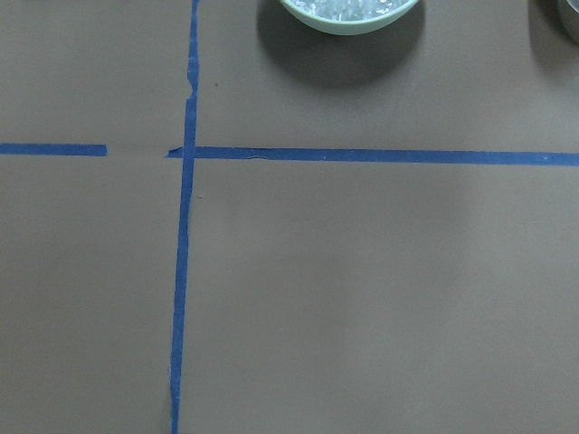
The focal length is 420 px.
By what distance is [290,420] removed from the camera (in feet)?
1.085

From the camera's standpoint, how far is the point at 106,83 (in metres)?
0.360

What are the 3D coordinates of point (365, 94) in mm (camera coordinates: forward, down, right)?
(338, -98, 60)

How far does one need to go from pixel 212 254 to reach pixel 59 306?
0.458 feet

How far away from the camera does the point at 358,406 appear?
1.071 ft

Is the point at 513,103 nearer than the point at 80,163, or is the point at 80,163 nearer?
the point at 513,103

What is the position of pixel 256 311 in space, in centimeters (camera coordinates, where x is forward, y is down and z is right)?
(33.8, 7.8, -2.8)

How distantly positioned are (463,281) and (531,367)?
8.1 centimetres

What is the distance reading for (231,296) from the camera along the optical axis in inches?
13.41

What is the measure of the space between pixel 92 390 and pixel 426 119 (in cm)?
35.2

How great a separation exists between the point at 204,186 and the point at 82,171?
0.108 metres

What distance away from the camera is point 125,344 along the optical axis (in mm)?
347

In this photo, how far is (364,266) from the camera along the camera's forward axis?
332mm

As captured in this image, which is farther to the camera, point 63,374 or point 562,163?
point 63,374

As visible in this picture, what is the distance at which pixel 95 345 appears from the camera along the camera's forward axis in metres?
0.349

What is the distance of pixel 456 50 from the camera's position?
33.3cm

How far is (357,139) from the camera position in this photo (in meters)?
0.337

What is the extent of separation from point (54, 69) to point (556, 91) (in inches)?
16.40

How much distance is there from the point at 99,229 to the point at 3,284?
0.099 metres

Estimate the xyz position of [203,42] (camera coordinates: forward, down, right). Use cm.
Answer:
(35.3, -14.6, -7.4)

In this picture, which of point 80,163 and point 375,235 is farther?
point 80,163
